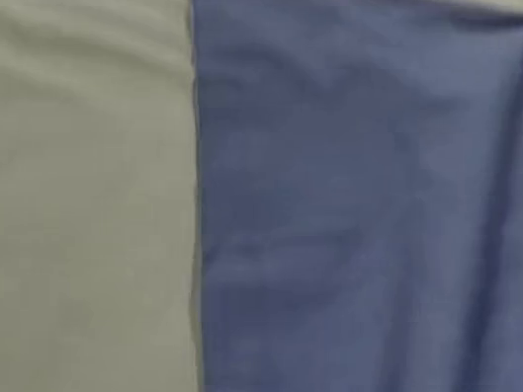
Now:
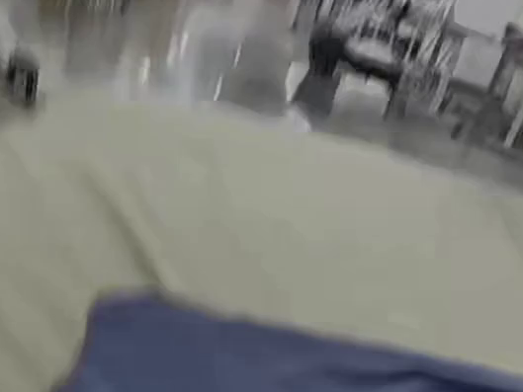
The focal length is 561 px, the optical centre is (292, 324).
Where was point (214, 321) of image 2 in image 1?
out of view
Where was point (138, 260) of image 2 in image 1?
out of view
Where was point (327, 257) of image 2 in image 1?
out of view
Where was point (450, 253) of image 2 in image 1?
out of view
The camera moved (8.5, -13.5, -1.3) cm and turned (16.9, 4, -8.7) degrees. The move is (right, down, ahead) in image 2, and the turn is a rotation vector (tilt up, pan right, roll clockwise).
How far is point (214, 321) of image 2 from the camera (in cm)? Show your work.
In image 1: out of view, so can't triangulate
Estimated depth ≈ 45.9 cm
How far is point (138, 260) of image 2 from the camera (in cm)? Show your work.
In image 1: out of view, so can't triangulate
Estimated depth ≈ 50.6 cm
